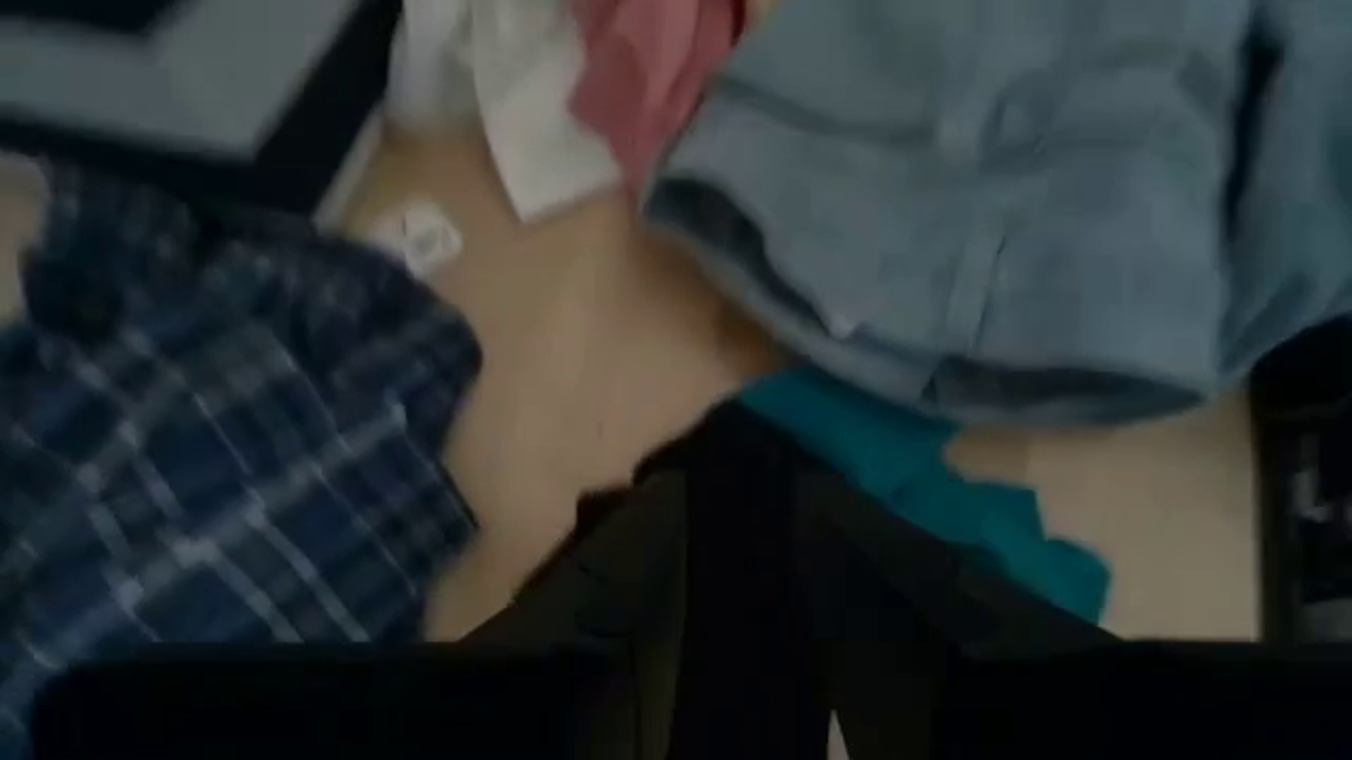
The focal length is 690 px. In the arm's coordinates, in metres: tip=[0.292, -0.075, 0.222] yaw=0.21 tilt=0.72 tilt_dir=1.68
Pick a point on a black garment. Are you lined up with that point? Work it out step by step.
Black garment: pixel (719, 592)
Where the gripper would land if lowered vertically: (666, 599)
Gap right in the image ≈ 0.022 m
Gap up in the image ≈ 0.001 m
Image right, in the arm's axes = (cos(yaw), sin(yaw)) = (cos(0.21), sin(0.21)) = (0.978, 0.208)
Image up, in the arm's axes = (-sin(yaw), cos(yaw)) = (-0.208, 0.978)
Move = gap right × image right + gap up × image up = 0.022 × (0.978, 0.208) + 0.001 × (-0.208, 0.978) = (0.021, 0.006) m
Goal = tip + move = (0.292, -0.075) + (0.021, 0.006) = (0.313, -0.069) m
Distance to move = √(0.021² + 0.006²) = 0.022 m
Lined up (within 0.02 m)? 0.022 ≥ 0.02, so no
